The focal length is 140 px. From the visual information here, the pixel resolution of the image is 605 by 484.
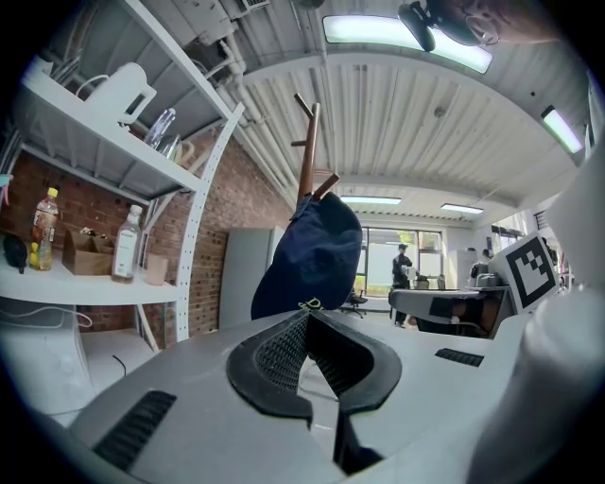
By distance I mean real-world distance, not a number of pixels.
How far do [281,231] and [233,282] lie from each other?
68.9cm

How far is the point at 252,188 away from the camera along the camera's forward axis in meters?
1.870

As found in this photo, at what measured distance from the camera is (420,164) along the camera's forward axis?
1.804 meters

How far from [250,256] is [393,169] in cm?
258.0

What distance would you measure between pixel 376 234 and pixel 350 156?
9.000 ft

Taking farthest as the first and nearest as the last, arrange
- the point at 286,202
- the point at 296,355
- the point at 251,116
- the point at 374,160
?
the point at 286,202 → the point at 374,160 → the point at 251,116 → the point at 296,355

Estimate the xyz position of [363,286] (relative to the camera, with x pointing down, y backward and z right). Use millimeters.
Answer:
(1310, -3842, 1679)

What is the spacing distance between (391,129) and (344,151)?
2.463ft

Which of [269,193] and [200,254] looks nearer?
[200,254]

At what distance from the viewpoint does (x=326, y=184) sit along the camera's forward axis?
27.8 centimetres

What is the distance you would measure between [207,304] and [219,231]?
0.769 m

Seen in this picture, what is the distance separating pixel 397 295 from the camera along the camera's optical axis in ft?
0.492

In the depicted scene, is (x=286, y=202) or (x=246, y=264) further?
(x=286, y=202)

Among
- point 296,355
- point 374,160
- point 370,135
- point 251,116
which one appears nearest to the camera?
point 296,355

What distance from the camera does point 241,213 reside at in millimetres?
1692

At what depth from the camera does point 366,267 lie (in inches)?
155.47

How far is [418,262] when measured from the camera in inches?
141.97

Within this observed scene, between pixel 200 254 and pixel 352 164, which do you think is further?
pixel 352 164

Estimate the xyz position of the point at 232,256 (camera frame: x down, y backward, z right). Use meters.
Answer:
(0.153, -1.343, -0.733)

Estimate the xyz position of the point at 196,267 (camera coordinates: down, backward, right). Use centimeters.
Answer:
(23.2, -110.3, -98.4)

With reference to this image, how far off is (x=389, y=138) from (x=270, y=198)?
80.50 inches

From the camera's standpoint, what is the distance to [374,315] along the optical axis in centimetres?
325.2

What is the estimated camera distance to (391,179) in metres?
2.202
